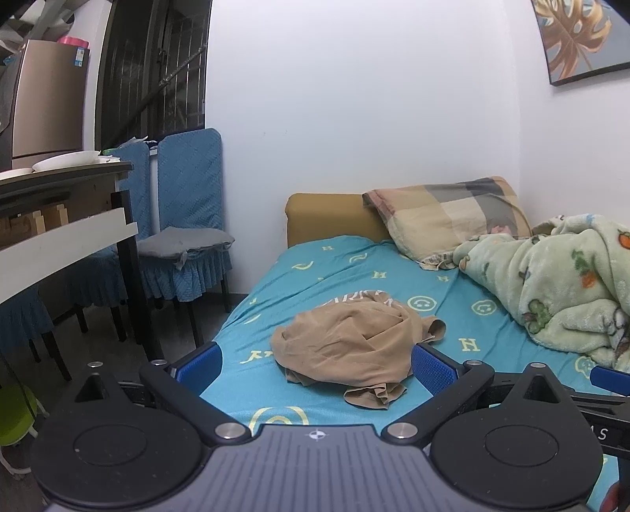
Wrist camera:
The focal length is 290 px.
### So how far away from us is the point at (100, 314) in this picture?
Somewhere near 132.7 centimetres.

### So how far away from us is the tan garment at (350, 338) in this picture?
Somewhere near 38.1 centimetres.

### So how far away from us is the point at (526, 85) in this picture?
Somewhere near 88.7 centimetres.

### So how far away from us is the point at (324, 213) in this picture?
Somewhere near 115.6 centimetres.

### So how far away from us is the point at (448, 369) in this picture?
Somewhere near 10.0 centimetres.

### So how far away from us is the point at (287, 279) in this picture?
Somewhere near 77.4 centimetres.

